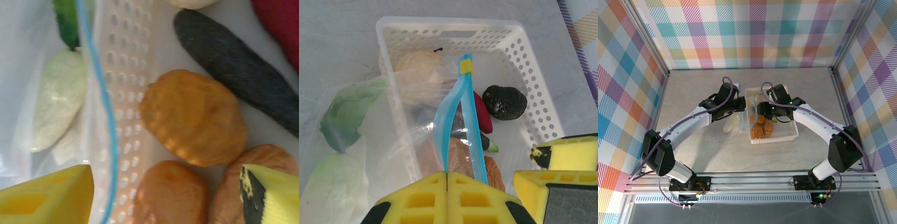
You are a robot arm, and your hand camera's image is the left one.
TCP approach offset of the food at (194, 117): 7.8 cm
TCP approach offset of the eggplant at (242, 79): 9.8 cm
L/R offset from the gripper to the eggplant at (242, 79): right by 5.6 cm
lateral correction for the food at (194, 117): right
